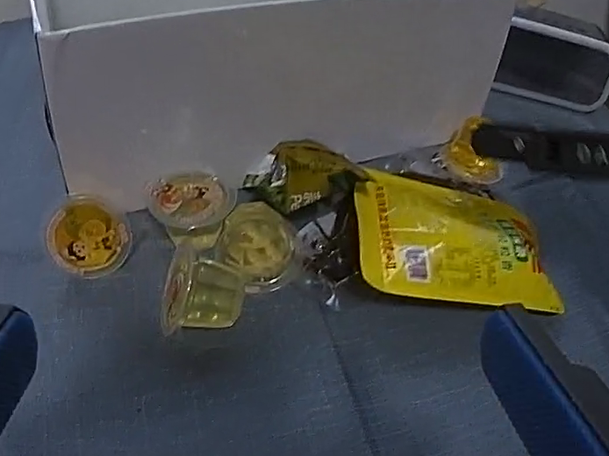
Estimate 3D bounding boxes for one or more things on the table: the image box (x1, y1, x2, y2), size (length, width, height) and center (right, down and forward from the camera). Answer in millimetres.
green snack packet: [242, 140, 366, 215]; [54, 49, 47]; [-1, -26, 298] mm

